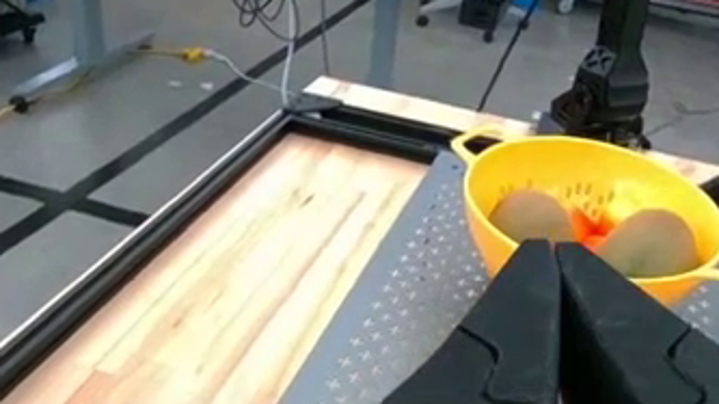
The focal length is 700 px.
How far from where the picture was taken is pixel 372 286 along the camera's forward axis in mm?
419

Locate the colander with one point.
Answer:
(599, 214)

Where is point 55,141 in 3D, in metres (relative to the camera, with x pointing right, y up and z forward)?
(-1.002, 0.210, 2.567)

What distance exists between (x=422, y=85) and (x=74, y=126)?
1378mm

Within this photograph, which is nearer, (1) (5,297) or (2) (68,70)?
(1) (5,297)

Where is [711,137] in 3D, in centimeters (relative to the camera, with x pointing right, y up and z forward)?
(159.5, 28.9, 294.3)

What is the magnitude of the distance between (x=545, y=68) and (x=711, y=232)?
10.640 ft

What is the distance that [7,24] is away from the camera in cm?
315.9

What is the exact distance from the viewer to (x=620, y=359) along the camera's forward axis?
67mm

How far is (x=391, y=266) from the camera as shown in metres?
0.44

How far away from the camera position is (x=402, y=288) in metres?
0.42

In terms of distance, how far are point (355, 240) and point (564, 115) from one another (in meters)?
0.28

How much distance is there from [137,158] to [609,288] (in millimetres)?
2541

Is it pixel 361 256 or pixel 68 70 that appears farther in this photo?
pixel 68 70

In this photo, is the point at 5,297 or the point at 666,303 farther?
the point at 5,297

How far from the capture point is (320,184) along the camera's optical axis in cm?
80.6

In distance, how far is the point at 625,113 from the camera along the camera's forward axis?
739 mm

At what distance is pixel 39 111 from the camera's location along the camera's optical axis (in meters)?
2.74
